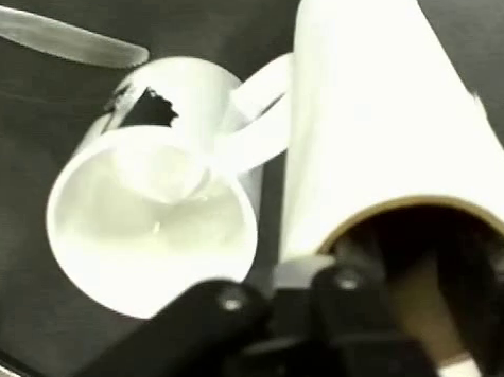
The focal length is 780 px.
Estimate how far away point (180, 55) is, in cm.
39.5
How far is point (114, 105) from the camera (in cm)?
38.4
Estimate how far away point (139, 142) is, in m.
0.31
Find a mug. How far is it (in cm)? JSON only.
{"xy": [154, 198], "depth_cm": 38.9}
